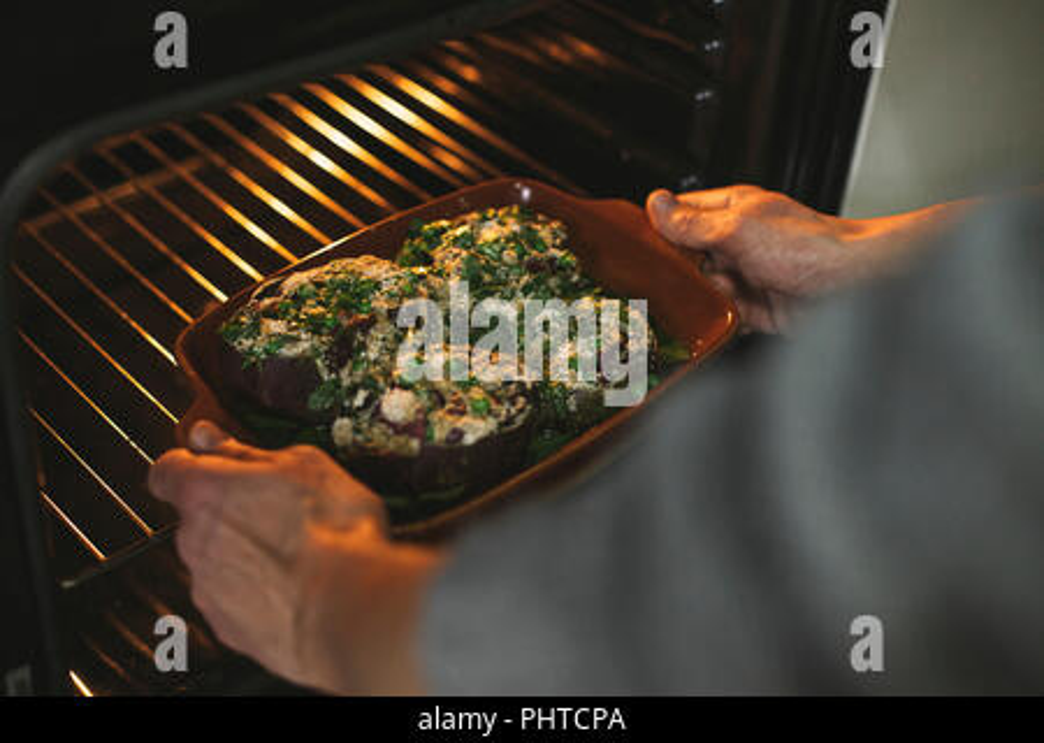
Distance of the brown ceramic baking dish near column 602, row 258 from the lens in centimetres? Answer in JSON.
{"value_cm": 90.5}

